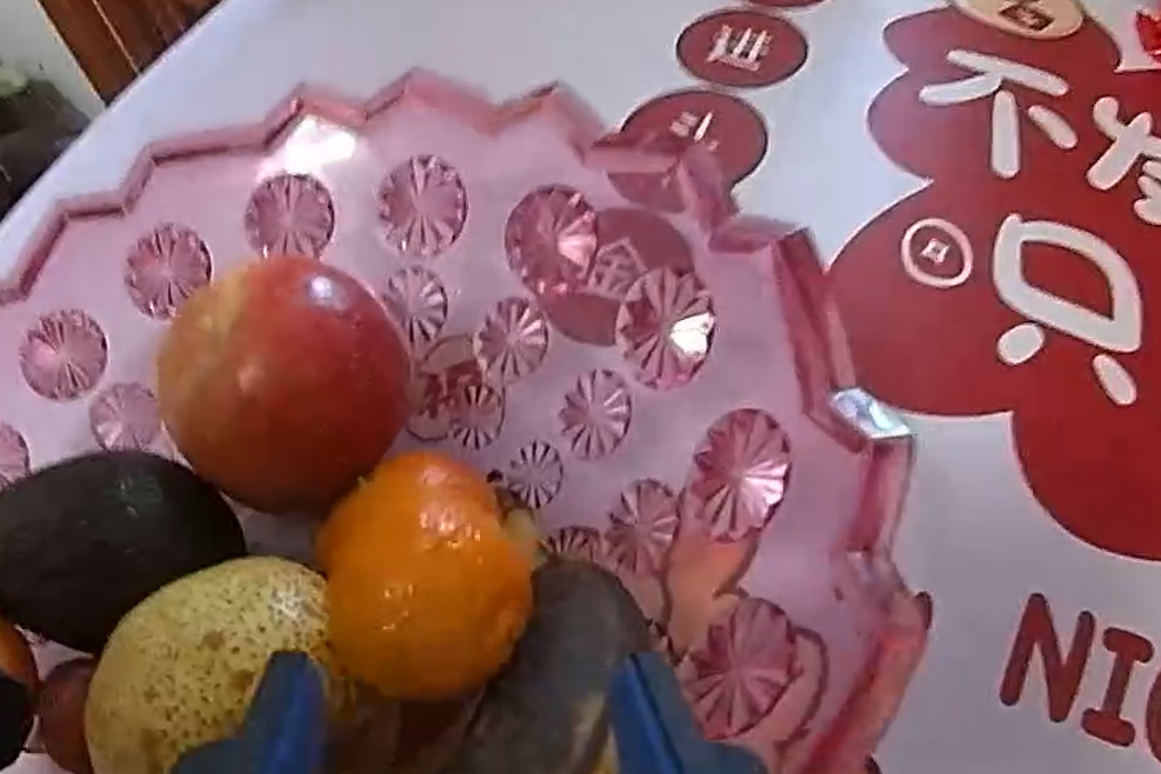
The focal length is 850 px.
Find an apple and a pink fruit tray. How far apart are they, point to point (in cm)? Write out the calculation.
Apple: pixel (283, 366), depth ≈ 19.7 cm
Pink fruit tray: pixel (636, 353), depth ≈ 20.5 cm
Offset in the image plane ≈ 8.6 cm
Depth offset = 20.5 - 19.7 = 0.8 cm
Straight-line distance = sqrt(offset in the image plane^2 + depth offset^2) = sqrt(8.6^2 + 0.8^2) = 8.6 cm
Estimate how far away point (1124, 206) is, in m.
0.23
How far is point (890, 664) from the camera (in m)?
0.12
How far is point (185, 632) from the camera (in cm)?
16.0
